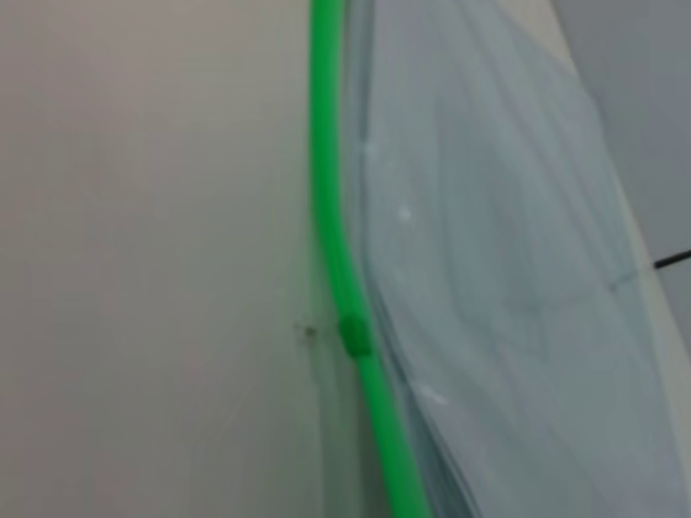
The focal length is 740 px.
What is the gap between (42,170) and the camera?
0.16 metres

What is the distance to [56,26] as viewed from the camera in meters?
0.17

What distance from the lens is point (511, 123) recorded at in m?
0.35

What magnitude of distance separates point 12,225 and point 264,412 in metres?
0.07

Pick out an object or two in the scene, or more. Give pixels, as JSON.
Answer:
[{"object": "slider", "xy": [354, 334]}, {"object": "bag", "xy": [500, 295]}, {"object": "zipper", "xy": [330, 185]}]

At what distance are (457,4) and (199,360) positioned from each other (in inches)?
9.56

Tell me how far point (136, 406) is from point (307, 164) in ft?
0.31

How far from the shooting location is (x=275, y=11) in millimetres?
235

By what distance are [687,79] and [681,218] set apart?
0.08 meters

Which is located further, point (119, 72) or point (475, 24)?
point (475, 24)

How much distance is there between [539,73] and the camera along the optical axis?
0.40 m

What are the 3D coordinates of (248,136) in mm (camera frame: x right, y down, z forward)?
(-26, -33, 205)

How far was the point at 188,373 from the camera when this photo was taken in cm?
16.3

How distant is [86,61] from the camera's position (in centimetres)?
17.4

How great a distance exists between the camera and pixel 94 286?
6.07 inches

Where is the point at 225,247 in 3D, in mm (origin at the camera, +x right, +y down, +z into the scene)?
(-30, -3, 183)

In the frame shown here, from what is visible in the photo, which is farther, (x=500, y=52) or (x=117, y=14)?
(x=500, y=52)
